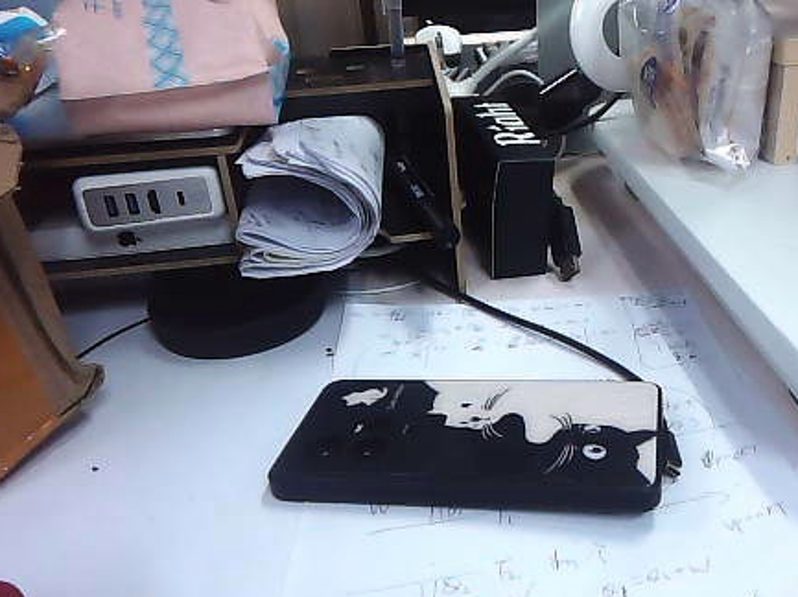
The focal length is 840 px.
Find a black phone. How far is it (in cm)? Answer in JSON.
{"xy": [432, 443], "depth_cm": 37.2}
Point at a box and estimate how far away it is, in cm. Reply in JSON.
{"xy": [2, 378], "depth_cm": 37.2}
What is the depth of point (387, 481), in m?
0.353
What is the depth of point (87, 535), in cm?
34.6
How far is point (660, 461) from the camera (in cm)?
35.2
